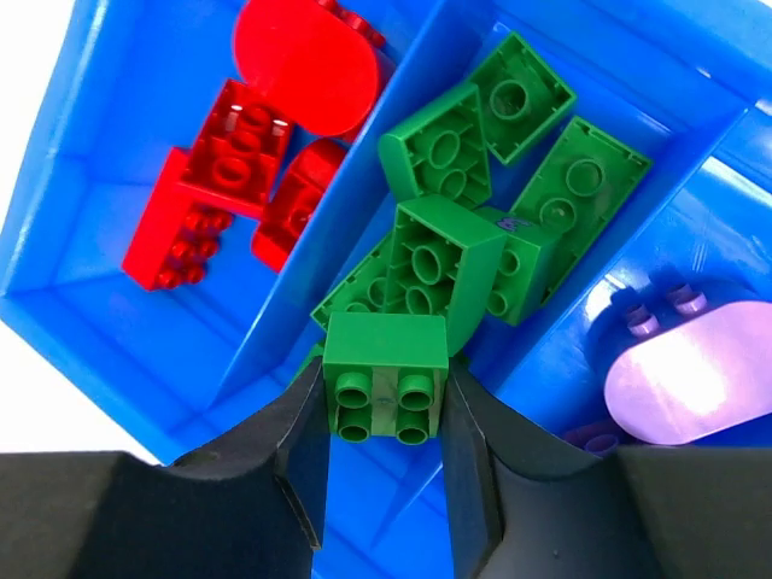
How far does the blue tray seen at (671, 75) sit to either side of the jaws in inches?
Best guess: 3.0 in right.

the depth at the blue tray in inches?
Approximately 4.9 in.

How far off are the gripper fingertips from the green brick seen at (526, 99) in inches?
3.9 in, roughly.

